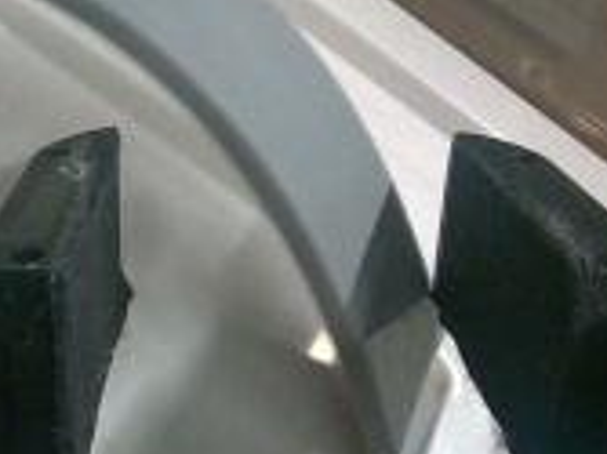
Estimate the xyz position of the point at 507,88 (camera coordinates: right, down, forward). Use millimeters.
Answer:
(47, -33, 190)

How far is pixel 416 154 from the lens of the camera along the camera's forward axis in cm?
17.0

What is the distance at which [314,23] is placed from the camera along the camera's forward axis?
6.84 inches

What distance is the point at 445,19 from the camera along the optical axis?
0.192 metres

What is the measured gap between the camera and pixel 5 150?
12.1 centimetres

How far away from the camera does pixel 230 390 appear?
0.401ft

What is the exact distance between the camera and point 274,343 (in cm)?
12.9

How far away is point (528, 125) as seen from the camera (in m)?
0.183

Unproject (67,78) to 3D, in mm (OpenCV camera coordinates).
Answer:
(-39, -24, 124)

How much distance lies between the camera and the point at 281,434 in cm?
12.3

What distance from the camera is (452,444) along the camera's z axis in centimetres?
12.3

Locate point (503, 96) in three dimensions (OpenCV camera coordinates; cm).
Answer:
(4.5, -3.0, 18.3)
